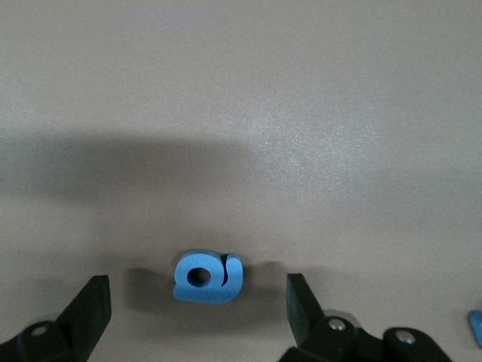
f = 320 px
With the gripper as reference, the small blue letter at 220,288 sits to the right.
